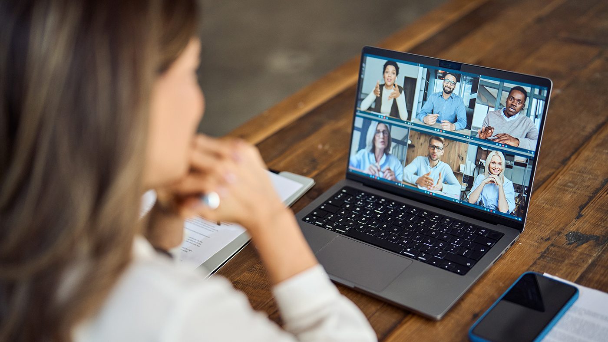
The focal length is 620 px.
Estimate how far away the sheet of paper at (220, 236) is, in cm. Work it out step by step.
Edges: (182, 261), (279, 175)
Physical size ≈ 22.4 cm
Apparent size = √((279 - 182)² + (261 - 175)²) = 130 px
Distance = focal length · physical size / apparent size = 620 · 22.4 / 130 = 106.8 cm
